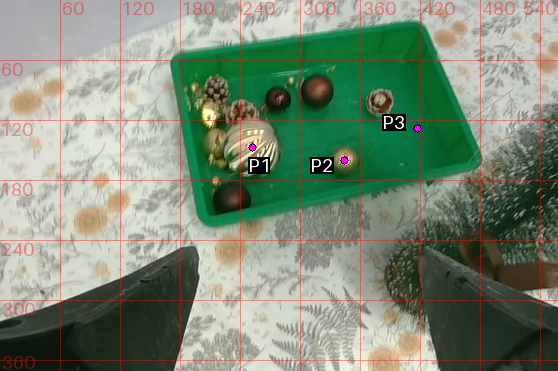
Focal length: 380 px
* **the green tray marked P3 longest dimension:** 37.0 centimeters
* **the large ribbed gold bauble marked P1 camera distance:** 45.9 centimeters
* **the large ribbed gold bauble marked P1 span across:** 6.7 centimeters
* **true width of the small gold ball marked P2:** 3.8 centimeters
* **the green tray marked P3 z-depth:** 57.2 centimeters
